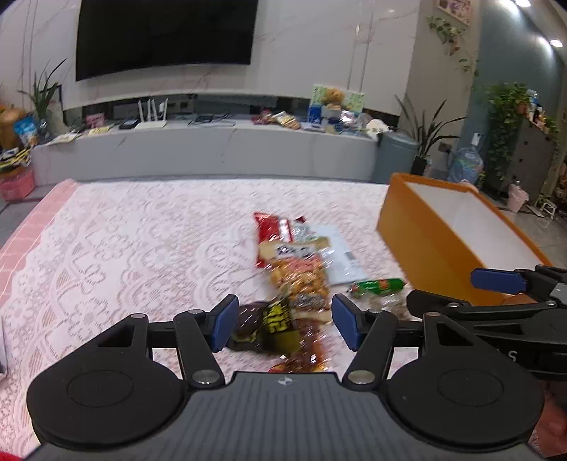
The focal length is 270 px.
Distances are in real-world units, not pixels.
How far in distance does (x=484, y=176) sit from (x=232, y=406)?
2.976 m

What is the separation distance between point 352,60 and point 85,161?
1.885 meters

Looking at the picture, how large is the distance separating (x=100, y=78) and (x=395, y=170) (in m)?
2.051

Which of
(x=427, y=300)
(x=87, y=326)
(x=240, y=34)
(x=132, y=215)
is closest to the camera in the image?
(x=427, y=300)

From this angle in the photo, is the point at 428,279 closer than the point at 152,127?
Yes

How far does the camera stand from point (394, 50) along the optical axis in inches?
56.97

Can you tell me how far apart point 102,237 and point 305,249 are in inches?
13.02

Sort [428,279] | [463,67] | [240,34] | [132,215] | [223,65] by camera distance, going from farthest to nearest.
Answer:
[463,67] > [223,65] > [240,34] > [132,215] > [428,279]

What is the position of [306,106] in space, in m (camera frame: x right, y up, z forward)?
(0.148, 0.905, 1.684)

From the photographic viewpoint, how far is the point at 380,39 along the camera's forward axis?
139.1 centimetres

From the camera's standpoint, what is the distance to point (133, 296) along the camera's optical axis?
285 millimetres

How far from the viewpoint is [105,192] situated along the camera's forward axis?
0.483m

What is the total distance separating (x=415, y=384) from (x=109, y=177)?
181.7 centimetres

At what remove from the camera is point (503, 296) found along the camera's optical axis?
194 millimetres

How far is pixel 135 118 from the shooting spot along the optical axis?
1.410 metres

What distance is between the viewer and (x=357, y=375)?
0.062 m

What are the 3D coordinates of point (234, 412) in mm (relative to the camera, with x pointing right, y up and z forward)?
(-12, -40, 49)

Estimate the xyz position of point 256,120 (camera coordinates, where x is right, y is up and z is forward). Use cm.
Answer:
(-18.8, 74.3, 157.4)

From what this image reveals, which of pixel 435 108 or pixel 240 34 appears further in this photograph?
pixel 435 108

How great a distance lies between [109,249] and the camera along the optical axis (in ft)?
1.125

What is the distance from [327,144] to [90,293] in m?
1.536

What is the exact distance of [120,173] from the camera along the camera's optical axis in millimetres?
1400
